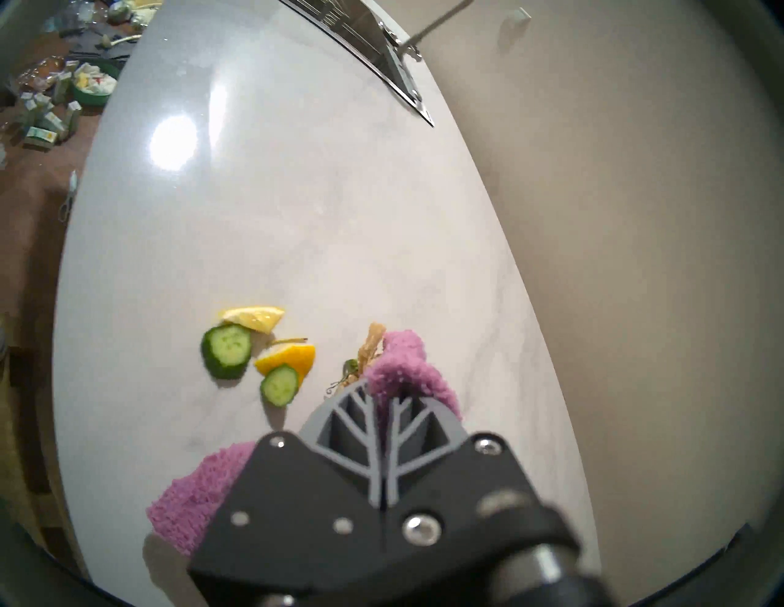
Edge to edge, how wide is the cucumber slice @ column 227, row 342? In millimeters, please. Close to 24 millimeters.
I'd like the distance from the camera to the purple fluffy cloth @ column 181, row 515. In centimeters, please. Close to 8.6 centimeters.
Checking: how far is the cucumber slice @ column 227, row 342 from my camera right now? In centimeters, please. About 14.7 centimeters.
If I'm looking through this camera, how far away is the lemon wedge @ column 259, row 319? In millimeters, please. Approximately 163 millimeters.
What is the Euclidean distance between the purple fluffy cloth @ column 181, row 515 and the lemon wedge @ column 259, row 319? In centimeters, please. My estimate is 10.1 centimeters.
